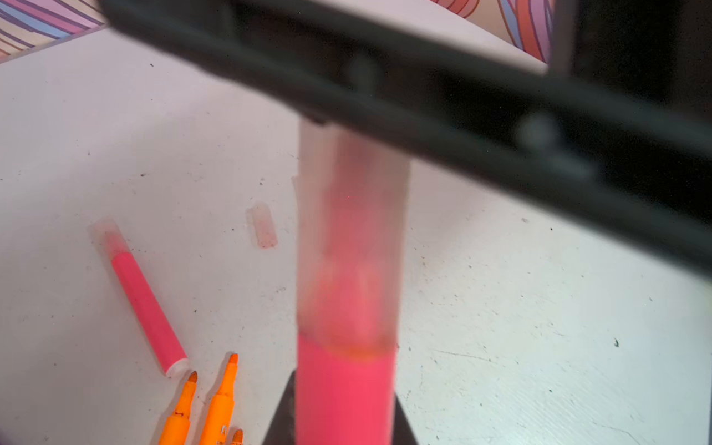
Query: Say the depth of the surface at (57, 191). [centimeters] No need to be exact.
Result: 31 centimeters
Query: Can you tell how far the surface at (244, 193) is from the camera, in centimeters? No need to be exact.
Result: 34 centimeters
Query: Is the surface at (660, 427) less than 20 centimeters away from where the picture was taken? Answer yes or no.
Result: No
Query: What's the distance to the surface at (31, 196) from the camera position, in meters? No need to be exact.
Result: 0.30 meters
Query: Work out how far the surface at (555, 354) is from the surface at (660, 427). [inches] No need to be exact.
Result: 3 inches
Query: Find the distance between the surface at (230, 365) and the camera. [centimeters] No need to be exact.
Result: 26 centimeters
